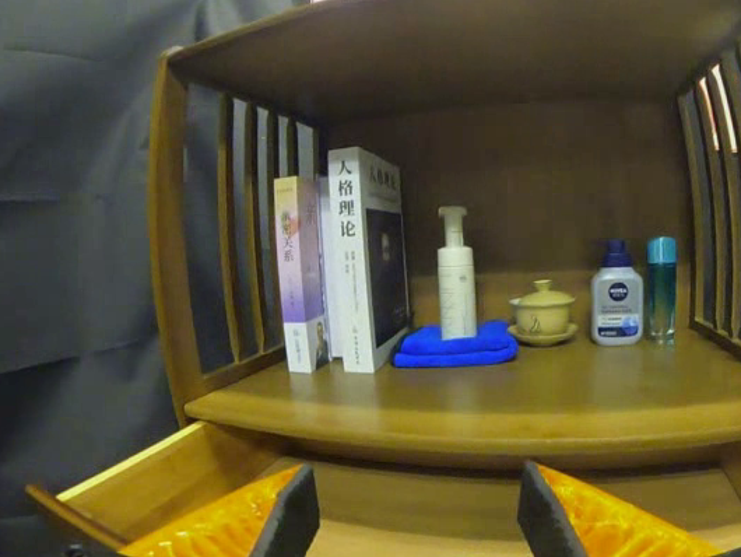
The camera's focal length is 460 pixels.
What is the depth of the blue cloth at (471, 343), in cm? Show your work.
Actual span ≈ 12.6 cm
Edge pixels: (401, 347), (515, 341)
Span in the image = √((515 - 401)² + (347 - 341)²) = 114 px
Depth = focal length · actual span / span in the image = 460 · 12.6 / 114 = 50.8 cm
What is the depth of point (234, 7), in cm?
116.5
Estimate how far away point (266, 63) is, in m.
0.402
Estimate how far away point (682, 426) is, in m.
0.278
